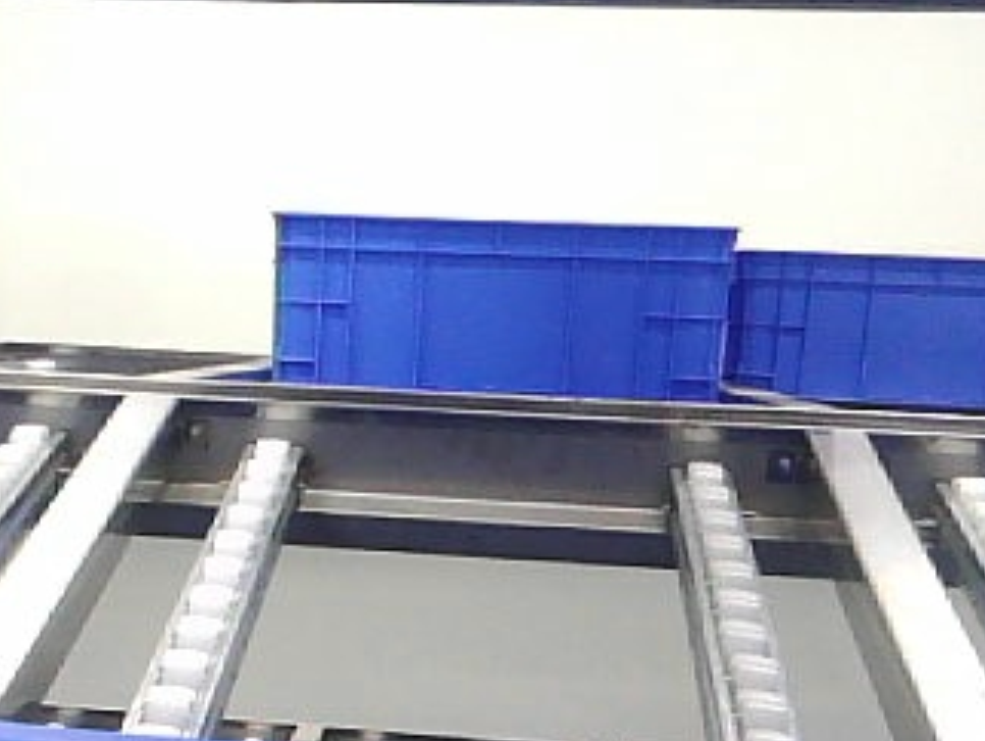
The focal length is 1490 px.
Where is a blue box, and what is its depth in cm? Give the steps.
Location: (386, 301)
Edges: (280, 300), (726, 315)
Apparent span = √((726 - 280)² + (315 - 300)²) = 446 px
True span ≈ 38.5 cm
Depth = focal length · true span / apparent span = 1490 · 38.5 / 446 = 128.6 cm
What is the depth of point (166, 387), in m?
1.036
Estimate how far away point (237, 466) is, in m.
1.024
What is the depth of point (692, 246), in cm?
126.8
